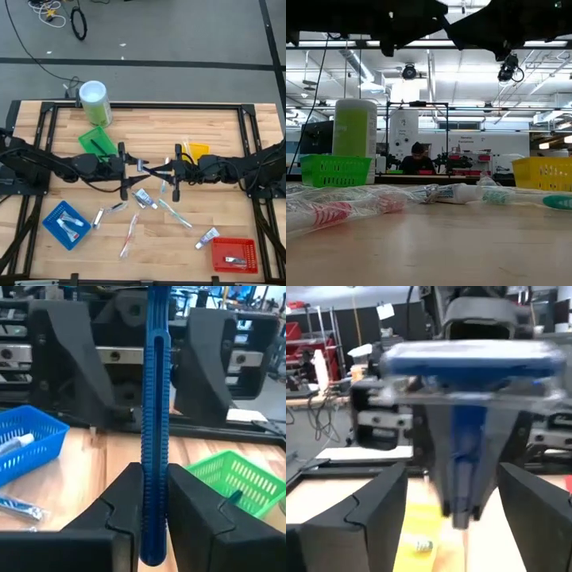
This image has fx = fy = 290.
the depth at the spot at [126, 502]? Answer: about 2.9 inches
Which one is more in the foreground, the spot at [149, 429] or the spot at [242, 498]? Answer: the spot at [149, 429]
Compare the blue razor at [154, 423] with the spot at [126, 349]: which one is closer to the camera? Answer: the blue razor at [154, 423]
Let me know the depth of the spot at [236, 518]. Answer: about 2.6 inches
